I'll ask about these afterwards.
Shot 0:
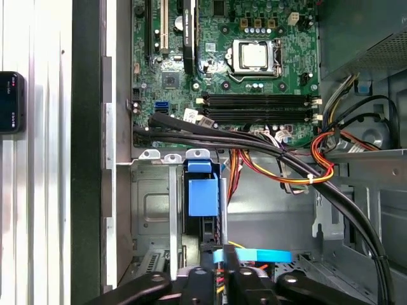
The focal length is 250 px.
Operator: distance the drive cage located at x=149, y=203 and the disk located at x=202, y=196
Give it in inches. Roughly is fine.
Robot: 7 in
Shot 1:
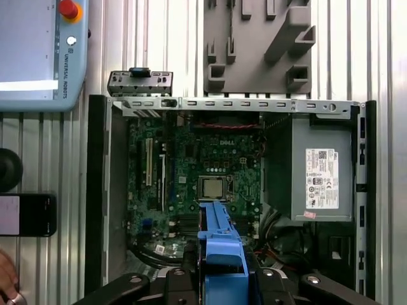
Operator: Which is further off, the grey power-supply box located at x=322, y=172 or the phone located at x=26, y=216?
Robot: The phone
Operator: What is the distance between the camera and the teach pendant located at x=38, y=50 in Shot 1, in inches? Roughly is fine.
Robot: 18 in
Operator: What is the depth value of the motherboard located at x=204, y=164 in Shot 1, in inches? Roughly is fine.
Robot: 18 in
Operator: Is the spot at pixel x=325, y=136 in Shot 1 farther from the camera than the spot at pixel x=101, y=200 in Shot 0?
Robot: Yes
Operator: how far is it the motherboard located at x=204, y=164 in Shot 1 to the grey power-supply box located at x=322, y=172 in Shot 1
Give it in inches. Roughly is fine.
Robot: 8 in
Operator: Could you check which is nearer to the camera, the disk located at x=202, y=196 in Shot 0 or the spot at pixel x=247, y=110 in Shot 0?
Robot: The disk located at x=202, y=196 in Shot 0
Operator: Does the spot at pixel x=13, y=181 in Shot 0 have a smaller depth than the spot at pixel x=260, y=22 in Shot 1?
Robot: Yes
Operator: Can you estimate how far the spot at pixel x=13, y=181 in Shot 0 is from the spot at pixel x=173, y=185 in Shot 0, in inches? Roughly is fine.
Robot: 10 in
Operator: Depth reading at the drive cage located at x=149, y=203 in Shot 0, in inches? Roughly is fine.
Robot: 13 in
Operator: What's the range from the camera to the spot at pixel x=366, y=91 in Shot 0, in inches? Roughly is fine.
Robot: 14 in
